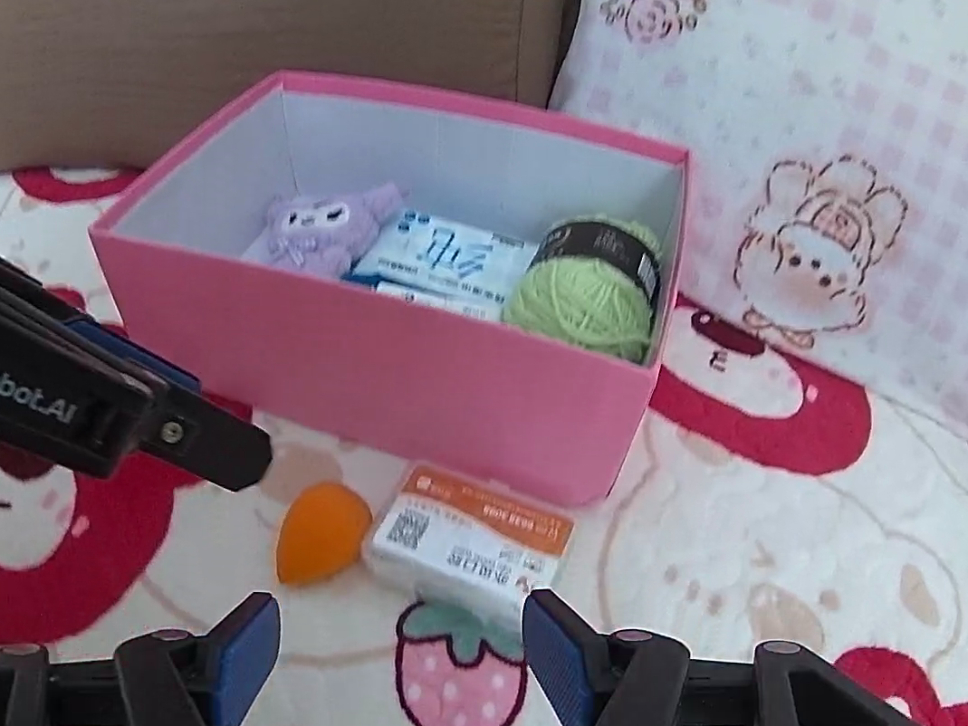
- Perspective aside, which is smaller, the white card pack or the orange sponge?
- the orange sponge
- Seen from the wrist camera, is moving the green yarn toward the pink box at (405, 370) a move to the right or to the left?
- left
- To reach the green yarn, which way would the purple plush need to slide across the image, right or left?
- right
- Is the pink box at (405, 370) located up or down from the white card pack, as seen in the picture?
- up
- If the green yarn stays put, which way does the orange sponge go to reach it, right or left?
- right
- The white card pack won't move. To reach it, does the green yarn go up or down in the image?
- down
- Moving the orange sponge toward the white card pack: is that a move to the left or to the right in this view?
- right
